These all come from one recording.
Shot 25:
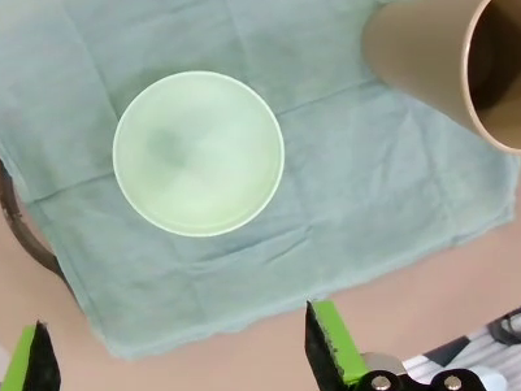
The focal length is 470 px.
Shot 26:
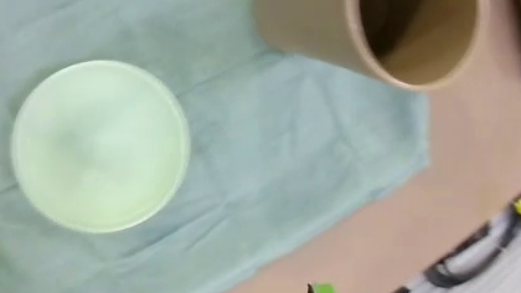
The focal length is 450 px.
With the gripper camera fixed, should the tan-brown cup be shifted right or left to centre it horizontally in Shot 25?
left
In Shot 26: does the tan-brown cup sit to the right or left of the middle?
right
